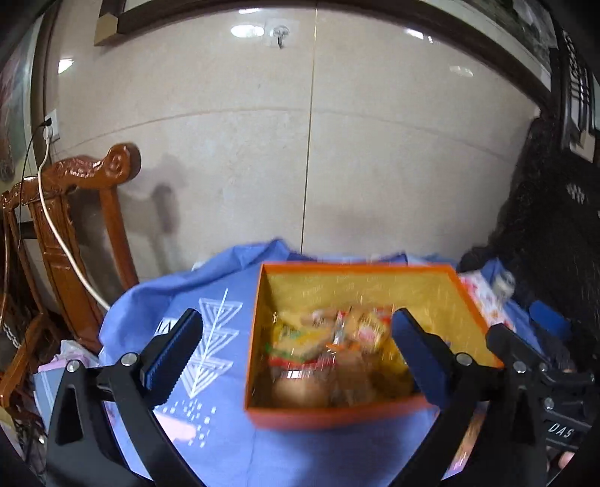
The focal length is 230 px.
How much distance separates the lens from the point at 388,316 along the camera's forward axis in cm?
37.5

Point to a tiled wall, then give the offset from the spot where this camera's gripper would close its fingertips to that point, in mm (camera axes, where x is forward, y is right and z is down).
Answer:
[300,150], offset (243, 7, -201)

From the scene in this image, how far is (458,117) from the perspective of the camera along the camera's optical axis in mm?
316

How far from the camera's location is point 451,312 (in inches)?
13.09

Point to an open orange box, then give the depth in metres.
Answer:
[330, 412], 0.168 metres

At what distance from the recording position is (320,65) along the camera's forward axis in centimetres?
28.6

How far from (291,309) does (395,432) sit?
0.274 metres

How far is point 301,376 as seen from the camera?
0.252 meters

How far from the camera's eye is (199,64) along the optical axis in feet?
0.897

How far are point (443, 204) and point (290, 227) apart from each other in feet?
1.117

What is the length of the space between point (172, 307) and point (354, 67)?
0.541 metres

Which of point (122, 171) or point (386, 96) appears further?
point (386, 96)

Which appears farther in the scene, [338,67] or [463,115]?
[463,115]

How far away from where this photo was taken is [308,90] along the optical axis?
31.3cm

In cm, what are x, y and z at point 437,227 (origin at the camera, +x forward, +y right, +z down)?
(46.3, 32.7, -4.5)

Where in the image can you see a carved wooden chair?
(61,232)

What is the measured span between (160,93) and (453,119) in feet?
1.813

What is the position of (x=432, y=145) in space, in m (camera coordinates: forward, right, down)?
(0.357, 0.261, -0.195)

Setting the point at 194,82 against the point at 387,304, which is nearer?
the point at 194,82

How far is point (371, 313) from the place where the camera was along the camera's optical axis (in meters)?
0.331
